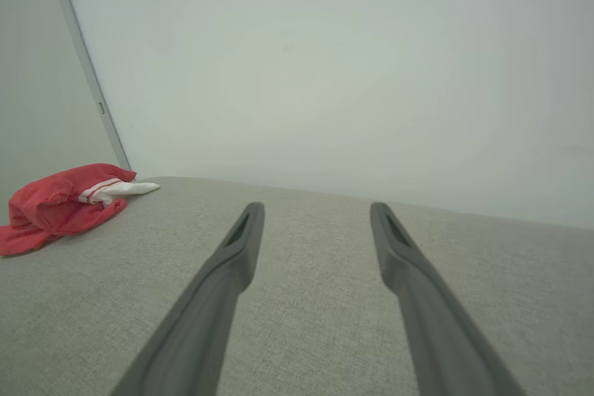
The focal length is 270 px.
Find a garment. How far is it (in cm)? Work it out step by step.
Pixel: (62, 203)
Edges: (60, 172), (83, 232)
Size in the image = √((83 − 60)² + (232 − 172)²) = 64 px
Real size ≈ 9.6 cm
Distance = focal length × real size / size in the image = 270 × 9.6 / 64 = 40.5 cm
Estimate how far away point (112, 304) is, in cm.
27.0
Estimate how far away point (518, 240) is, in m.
0.33
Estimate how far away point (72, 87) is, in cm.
79.5
